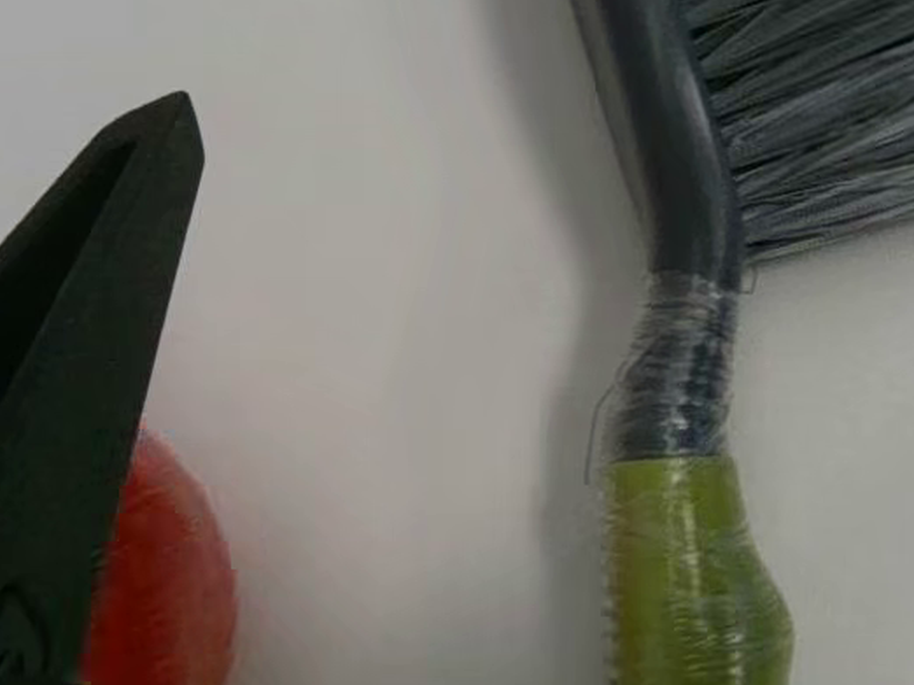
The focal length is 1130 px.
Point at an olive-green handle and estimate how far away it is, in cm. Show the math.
Location: (699, 612)
Edges: (614, 618), (785, 609)
Size in pixels = sqrt((785 - 614)**2 + (618 - 609)**2) = 171 px
Physical size ~ 2.6 cm
Depth = focal length * physical size / size in pixels = 1130 * 2.6 / 171 = 17.2 cm
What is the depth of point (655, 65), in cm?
19.0
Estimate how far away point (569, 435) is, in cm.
20.9
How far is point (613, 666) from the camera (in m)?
0.170
